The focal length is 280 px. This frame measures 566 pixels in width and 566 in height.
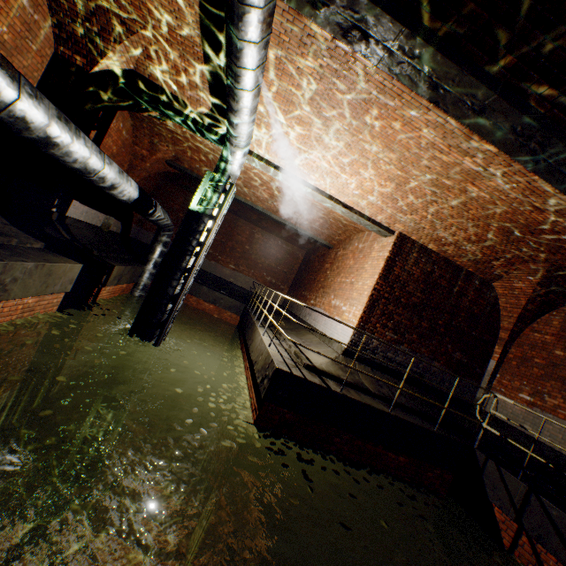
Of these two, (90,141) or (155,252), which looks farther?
(155,252)

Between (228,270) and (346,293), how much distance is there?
9385 millimetres

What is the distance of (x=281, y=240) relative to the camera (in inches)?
701

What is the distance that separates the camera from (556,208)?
15.6 feet

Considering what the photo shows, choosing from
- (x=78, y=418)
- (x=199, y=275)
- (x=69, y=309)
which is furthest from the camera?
(x=199, y=275)

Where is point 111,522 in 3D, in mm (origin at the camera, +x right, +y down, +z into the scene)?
(-3888, 5435, 6430)

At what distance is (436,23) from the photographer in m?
2.87

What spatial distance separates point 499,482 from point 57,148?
9.54 metres

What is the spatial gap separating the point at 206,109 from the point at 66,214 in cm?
591

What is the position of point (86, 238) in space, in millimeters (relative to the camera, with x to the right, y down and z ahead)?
(-6649, -1509, 9562)

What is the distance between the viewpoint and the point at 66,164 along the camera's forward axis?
168 inches

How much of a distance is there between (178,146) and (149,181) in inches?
177

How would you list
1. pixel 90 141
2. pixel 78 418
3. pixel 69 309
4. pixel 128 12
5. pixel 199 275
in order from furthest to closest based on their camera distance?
1. pixel 199 275
2. pixel 78 418
3. pixel 69 309
4. pixel 128 12
5. pixel 90 141

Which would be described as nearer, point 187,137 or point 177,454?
point 177,454

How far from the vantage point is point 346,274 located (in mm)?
10461

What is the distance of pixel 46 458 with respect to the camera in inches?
274

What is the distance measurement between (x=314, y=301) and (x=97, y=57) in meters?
10.1

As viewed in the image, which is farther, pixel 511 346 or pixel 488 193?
pixel 511 346

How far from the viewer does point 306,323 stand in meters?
11.9

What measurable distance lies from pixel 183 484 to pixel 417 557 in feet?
19.4

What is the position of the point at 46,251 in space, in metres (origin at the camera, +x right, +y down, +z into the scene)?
(-5.11, -0.68, 6.11)

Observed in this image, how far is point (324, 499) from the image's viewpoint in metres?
5.84

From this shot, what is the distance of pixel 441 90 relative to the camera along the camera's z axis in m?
3.36
